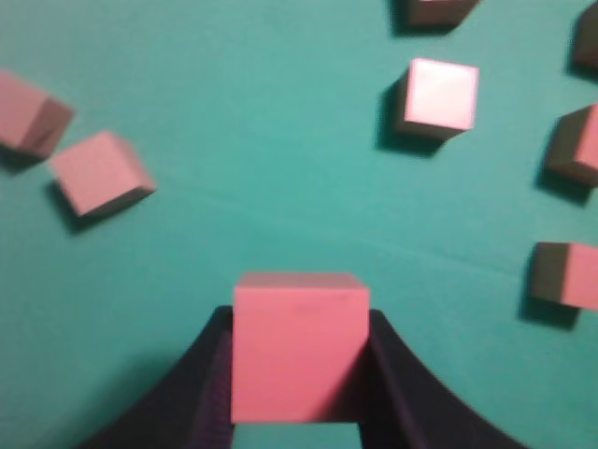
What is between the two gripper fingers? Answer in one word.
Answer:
Cube
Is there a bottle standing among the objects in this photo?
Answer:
No, there is no bottle in view.
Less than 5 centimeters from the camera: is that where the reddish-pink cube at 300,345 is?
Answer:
nope
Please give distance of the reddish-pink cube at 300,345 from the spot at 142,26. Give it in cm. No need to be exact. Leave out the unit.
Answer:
20
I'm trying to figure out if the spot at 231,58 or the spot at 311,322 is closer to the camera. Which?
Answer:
spot at 311,322
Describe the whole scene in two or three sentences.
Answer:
A dark gripper holds a reddish-pink cube above a plain teal-green surface. Several other pinkish cubes are scattered on the surface, some at the left and more toward the right. A few of them are cut off by the edges of the photo.
